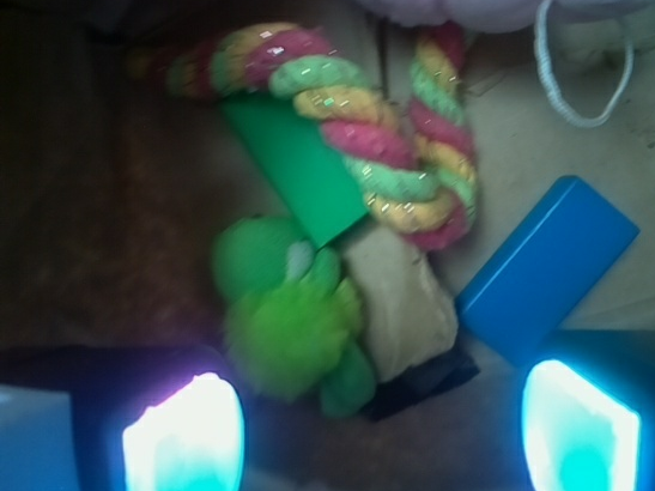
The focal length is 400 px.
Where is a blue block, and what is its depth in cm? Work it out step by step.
Pixel: (572, 235)
Edge pixels: (482, 340), (604, 200)
Size in the image = sqrt((604 - 482)^2 + (340 - 200)^2) = 186 px
Physical size: about 6.3 cm
Depth = focal length * physical size / size in the image = 400 * 6.3 / 186 = 13.5 cm
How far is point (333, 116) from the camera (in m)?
0.094
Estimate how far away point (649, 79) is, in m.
0.132
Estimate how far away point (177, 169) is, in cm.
15.9
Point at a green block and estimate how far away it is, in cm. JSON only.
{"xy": [307, 173], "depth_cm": 13.5}
